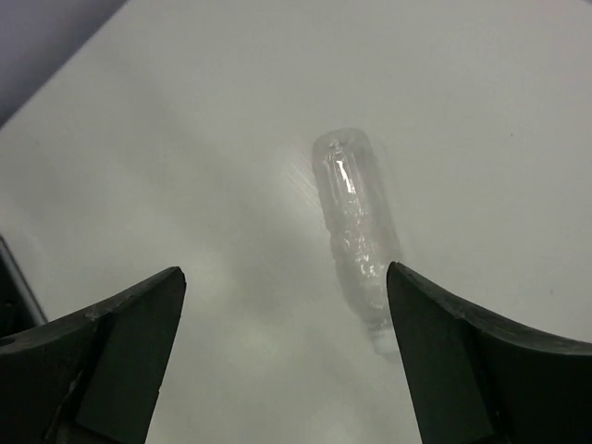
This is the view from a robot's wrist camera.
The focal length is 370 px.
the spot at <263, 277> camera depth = 41.0 centimeters
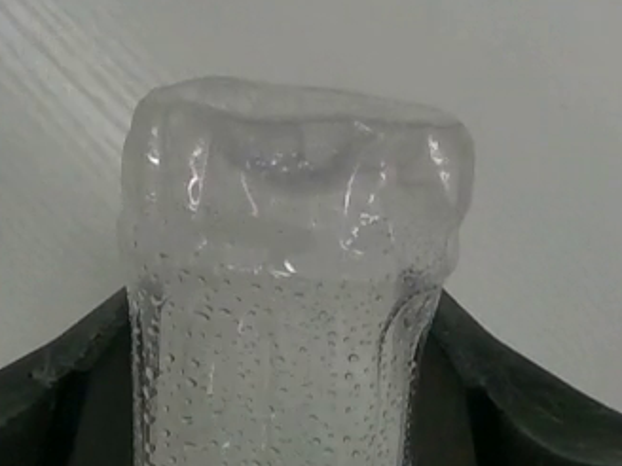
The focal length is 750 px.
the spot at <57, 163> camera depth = 26.3 centimeters
